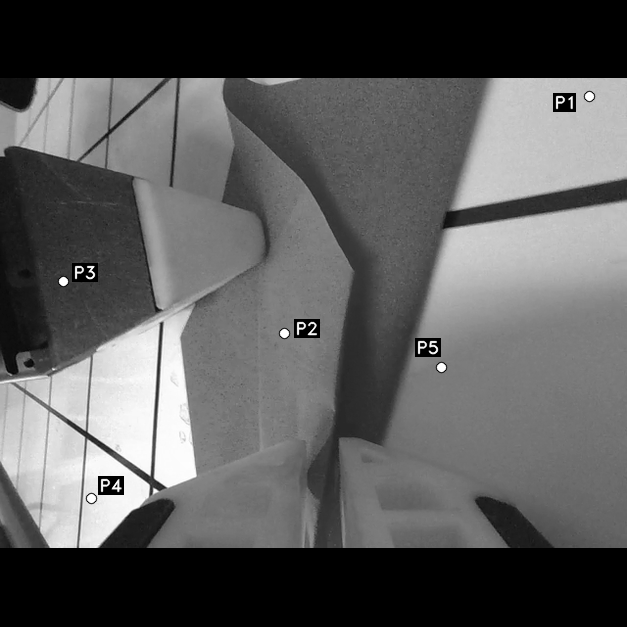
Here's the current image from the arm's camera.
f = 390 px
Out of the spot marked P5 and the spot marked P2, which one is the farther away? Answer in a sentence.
Between the spot marked P5 and the spot marked P2, the one lying at greater depth is the spot marked P2.
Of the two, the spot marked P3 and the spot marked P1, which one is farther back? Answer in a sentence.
Ranking the spot marked P3 and the spot marked P1 by depth, the farther comes out as the spot marked P3.
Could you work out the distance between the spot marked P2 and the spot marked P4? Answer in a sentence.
The spot marked P2 and the spot marked P4 are 0.205 m apart.
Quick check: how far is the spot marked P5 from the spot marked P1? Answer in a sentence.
The direct distance between the spot marked P5 and the spot marked P1 works out to 0.058 m.
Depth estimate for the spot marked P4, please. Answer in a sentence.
The distance between the lens and the spot marked P4 is 0.235 m.
